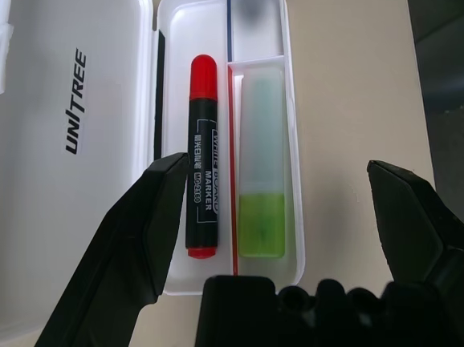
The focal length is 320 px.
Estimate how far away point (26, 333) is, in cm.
11.6
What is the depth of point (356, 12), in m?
0.203
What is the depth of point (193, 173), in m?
0.180
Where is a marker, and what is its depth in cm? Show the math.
Pixel: (202, 147)
Edge pixels: (201, 258), (205, 55)
Apparent size = sqrt((205 - 201)^2 + (258 - 55)^2) = 203 px
True size ≈ 12.3 cm
Depth = focal length * true size / apparent size = 320 * 12.3 / 203 = 19.4 cm
